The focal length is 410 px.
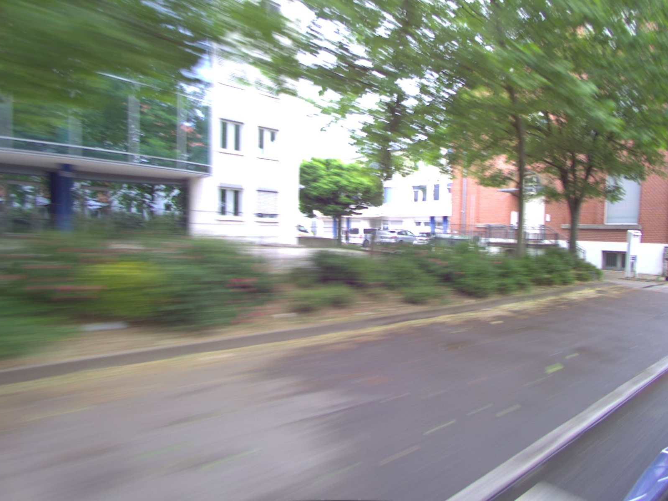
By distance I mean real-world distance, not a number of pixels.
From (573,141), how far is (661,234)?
9.81 metres

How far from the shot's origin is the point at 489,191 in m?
24.5

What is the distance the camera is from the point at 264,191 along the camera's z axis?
22.3 meters

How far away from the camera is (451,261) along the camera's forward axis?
918 cm

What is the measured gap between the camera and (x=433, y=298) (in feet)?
25.9

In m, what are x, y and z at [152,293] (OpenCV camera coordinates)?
(-2.10, 0.48, 4.86)

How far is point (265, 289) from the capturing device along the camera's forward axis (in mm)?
6535

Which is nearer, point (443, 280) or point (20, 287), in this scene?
point (20, 287)

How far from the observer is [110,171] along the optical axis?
19.0 metres

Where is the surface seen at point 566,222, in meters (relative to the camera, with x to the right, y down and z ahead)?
(11.98, -1.37, 21.05)

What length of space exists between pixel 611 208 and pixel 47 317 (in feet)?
73.7

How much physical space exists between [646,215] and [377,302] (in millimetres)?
17439

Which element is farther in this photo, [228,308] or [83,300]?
[228,308]

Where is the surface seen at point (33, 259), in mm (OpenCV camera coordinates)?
(-3627, 108, 5087)

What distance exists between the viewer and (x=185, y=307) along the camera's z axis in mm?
4961

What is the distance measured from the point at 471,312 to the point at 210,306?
508 centimetres

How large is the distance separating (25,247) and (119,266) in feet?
3.82

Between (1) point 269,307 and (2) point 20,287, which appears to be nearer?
(2) point 20,287

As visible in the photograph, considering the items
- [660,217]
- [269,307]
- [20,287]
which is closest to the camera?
[20,287]

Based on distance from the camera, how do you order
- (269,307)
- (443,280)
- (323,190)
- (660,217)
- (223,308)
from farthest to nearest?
(323,190), (660,217), (443,280), (269,307), (223,308)

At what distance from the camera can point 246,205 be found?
2166cm

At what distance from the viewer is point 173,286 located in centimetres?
492

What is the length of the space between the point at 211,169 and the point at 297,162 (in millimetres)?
9167
